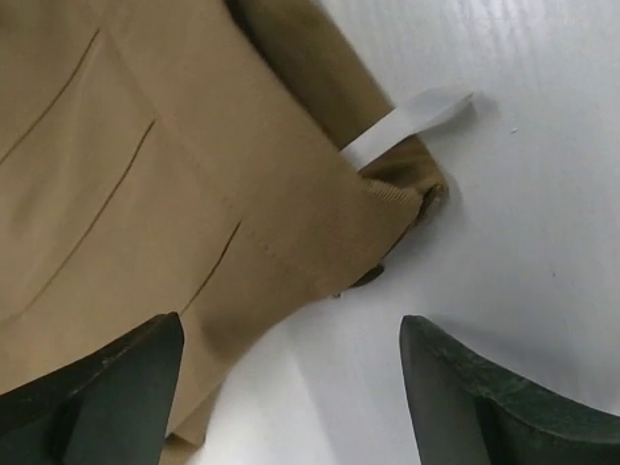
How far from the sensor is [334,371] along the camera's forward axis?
6.90 inches

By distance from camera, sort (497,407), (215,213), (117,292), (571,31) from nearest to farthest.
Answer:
1. (497,407)
2. (571,31)
3. (215,213)
4. (117,292)

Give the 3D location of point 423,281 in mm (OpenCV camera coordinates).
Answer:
(33, 14, 150)

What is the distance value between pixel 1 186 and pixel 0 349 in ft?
0.273

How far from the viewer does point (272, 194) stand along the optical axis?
0.438ft

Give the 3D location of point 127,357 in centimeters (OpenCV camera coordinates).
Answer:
(-3.8, 2.6, 10.6)

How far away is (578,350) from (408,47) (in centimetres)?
9.0

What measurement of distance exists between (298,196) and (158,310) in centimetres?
7.1

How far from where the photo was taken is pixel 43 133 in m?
0.176

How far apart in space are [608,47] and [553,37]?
1.2 cm

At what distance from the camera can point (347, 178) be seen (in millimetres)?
126

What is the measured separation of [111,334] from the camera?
0.615 ft

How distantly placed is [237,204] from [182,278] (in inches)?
1.45

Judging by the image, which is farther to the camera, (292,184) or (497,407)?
(292,184)

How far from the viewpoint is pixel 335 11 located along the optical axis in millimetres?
146

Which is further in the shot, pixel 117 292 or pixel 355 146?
pixel 117 292

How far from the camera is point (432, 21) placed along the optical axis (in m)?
0.133

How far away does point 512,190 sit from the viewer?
0.132 meters

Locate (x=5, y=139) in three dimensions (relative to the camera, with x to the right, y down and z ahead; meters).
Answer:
(-0.105, -0.032, 0.180)

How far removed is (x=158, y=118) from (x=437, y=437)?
113 mm

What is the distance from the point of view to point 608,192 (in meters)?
0.120

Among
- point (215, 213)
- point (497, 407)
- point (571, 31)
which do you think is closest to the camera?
point (497, 407)

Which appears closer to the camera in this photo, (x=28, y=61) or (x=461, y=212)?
(x=461, y=212)
